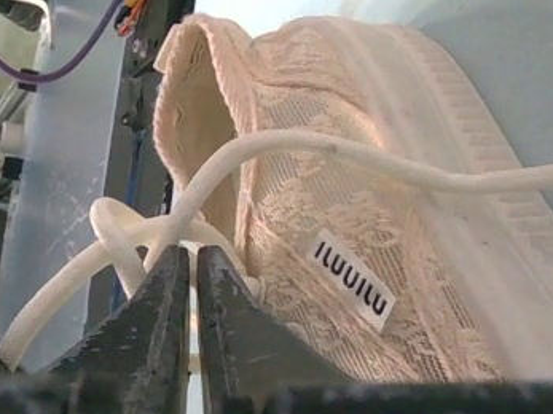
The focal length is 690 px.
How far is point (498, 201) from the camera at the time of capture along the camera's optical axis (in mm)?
173

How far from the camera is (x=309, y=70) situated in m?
0.186

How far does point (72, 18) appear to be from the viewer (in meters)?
0.764

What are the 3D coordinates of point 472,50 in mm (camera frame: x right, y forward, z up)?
(60, 218, 49)

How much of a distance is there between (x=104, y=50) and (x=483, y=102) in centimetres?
45.9

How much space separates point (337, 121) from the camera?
0.571 ft

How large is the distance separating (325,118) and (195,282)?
65mm

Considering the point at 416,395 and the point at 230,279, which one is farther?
the point at 230,279

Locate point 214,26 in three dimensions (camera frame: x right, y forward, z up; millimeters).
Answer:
(-18, 194, 52)

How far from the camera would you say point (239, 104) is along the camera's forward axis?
0.182 metres

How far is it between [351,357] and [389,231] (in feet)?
0.093

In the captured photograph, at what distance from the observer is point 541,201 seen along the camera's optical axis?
18.2cm

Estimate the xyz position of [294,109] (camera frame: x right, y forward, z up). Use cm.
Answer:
(0.4, 17.7, 2.5)

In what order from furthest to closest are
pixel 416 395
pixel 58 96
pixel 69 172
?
pixel 58 96 > pixel 69 172 > pixel 416 395

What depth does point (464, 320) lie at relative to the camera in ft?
0.468

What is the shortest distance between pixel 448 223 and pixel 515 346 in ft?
0.100

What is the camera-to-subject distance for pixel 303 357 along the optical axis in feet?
0.291

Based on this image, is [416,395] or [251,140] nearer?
[416,395]

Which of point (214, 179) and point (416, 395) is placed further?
point (214, 179)

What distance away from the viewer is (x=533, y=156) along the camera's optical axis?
0.193m

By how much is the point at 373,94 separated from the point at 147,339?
4.45 inches

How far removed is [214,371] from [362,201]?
0.267ft

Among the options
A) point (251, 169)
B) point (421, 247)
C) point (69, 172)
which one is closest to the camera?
point (421, 247)
